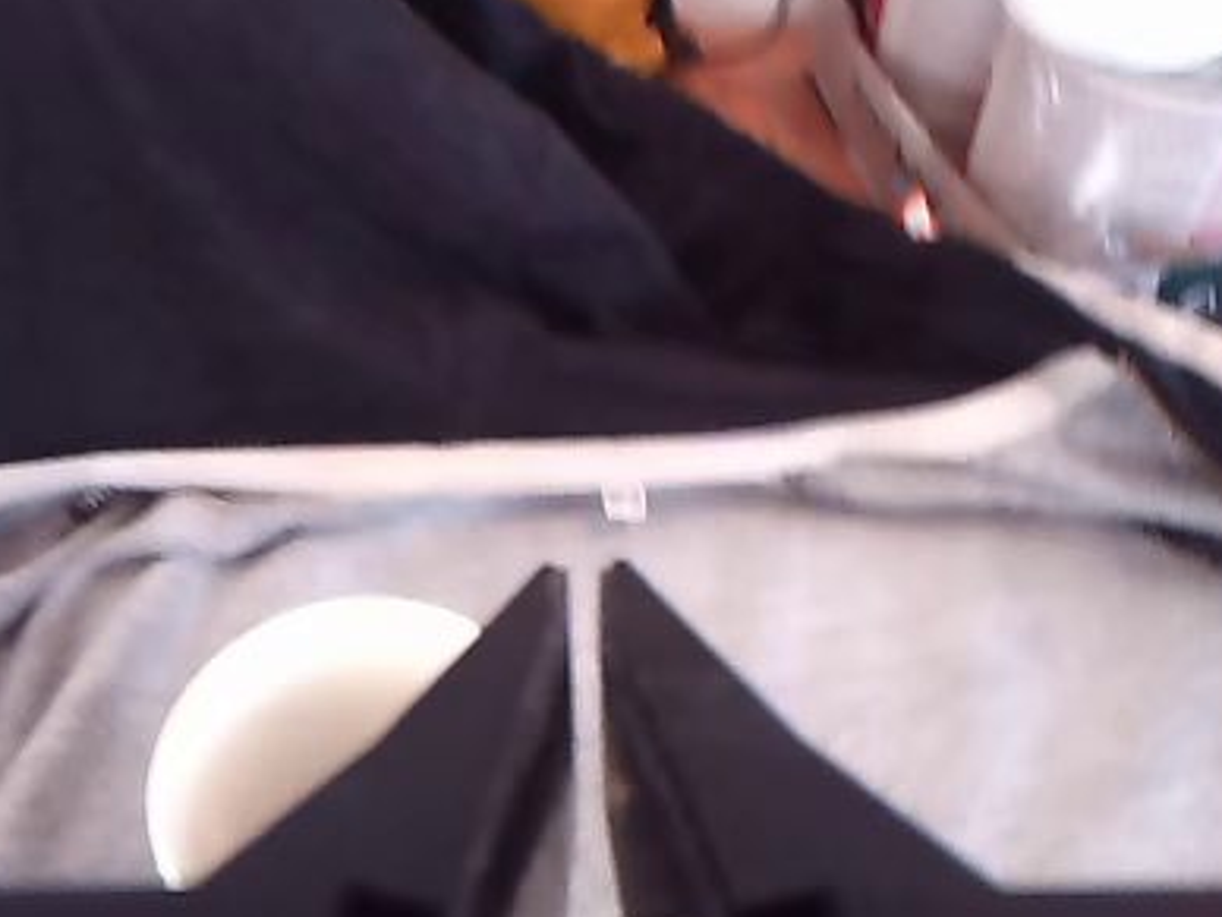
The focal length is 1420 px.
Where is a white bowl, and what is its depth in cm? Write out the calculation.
Location: (303, 729)
Edge pixels: (146, 817), (417, 602)
Size in the image = √((417 − 146)² + (817 − 602)²) = 346 px
True size ≈ 7.4 cm
Distance from the camera = focal length × true size ÷ size in the image = 1420 × 7.4 ÷ 346 = 30.4 cm
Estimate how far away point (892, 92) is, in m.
0.526
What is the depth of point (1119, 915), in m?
0.055
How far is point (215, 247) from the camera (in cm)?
37.7
